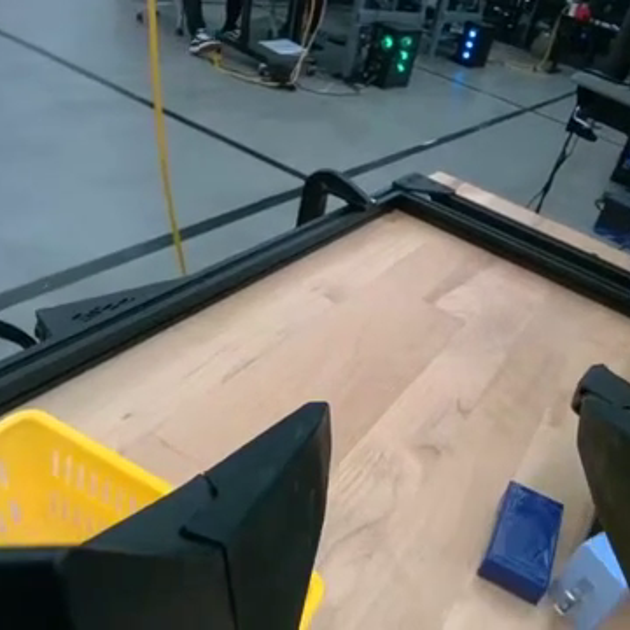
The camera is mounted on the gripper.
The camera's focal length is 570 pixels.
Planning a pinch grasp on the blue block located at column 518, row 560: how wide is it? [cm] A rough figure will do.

Roughly 3 centimeters.

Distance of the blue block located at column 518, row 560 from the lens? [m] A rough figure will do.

Somewhere near 0.29 meters.

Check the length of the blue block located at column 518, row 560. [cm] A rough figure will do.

Somewhere around 6 centimeters.

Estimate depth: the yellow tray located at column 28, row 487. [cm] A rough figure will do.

Its depth is about 25 centimeters.

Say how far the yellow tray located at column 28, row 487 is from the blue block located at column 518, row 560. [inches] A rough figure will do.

Estimated: 9 inches.

